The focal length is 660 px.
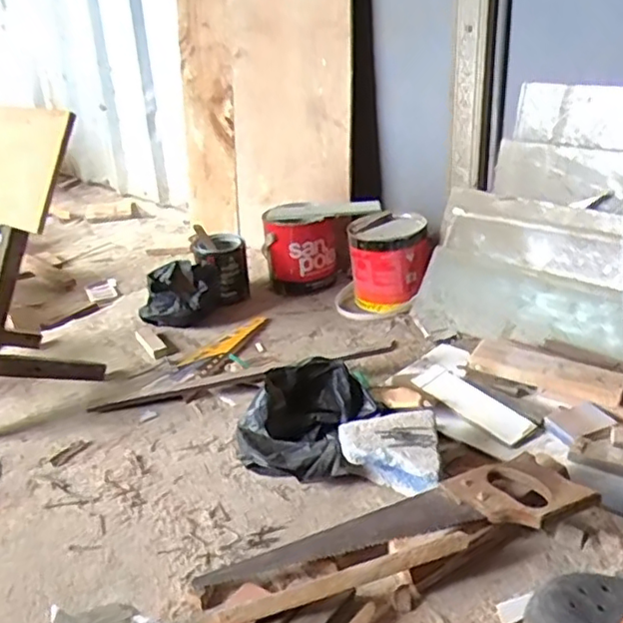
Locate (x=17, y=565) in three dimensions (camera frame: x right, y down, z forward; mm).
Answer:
(-338, 292, 756)

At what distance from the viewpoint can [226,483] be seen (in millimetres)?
866

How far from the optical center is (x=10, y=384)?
42.33 inches

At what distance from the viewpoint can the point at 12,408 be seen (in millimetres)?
1046

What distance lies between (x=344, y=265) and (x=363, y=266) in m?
0.182

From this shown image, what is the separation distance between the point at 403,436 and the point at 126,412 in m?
0.442

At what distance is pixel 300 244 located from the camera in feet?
4.523

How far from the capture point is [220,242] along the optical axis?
4.499 feet

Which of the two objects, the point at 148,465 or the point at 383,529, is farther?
the point at 148,465

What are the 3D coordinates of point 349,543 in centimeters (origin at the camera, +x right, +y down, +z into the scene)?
(4.1, 25.0, 71.0)

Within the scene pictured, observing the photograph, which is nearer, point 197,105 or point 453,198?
point 453,198

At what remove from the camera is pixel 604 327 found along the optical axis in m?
1.004

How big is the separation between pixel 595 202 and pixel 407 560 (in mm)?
716

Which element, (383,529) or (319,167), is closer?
(383,529)

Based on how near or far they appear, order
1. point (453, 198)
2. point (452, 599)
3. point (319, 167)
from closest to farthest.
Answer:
1. point (452, 599)
2. point (453, 198)
3. point (319, 167)

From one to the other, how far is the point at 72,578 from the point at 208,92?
141.8 centimetres

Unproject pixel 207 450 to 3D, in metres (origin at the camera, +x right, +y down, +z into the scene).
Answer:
(-0.147, 0.196, 0.928)

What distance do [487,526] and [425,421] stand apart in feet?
0.524

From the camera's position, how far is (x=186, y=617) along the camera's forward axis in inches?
26.78

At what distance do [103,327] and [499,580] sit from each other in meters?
0.888

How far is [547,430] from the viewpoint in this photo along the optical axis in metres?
0.900

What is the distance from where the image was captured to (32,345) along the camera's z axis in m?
1.184

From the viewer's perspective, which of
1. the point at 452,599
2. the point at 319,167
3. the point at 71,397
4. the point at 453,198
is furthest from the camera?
the point at 319,167
